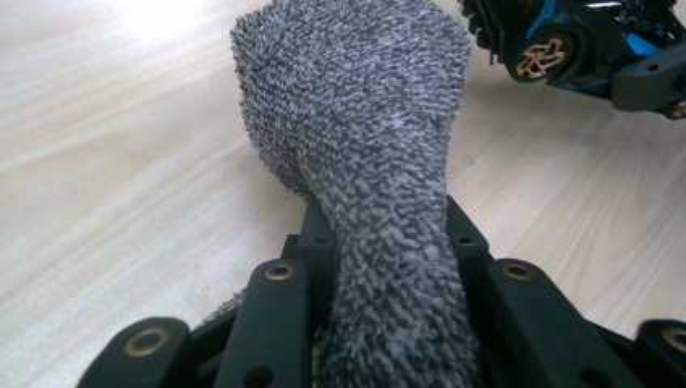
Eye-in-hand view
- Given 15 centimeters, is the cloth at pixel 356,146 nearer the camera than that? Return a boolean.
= True
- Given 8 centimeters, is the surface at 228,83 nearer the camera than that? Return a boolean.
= False
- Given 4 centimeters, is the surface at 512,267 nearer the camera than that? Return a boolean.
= False
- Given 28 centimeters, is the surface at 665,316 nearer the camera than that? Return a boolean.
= True
